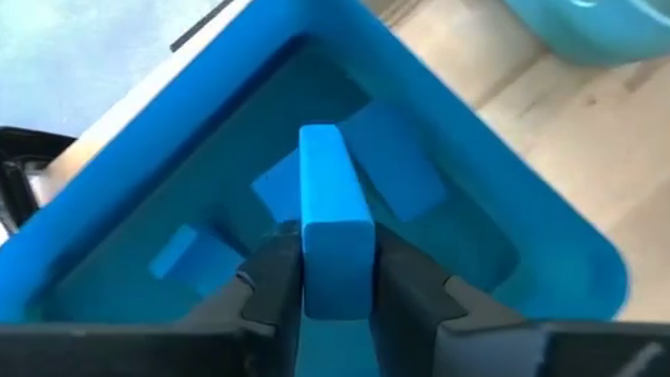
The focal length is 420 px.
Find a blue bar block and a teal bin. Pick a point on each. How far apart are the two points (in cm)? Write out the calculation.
Blue bar block: at (197, 261), depth ≈ 22.0 cm
Teal bin: at (613, 17), depth ≈ 16.0 cm
Difference in the image plane ≈ 20.4 cm
Depth difference = 22.0 − 16.0 = 6.0 cm
Straight-line distance = √(difference in the image plane² + depth difference²) = √(20.4² + 6.0²) = 21.3 cm
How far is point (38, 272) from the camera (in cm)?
22.5
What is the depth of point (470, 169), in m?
0.205
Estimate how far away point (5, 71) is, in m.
1.187
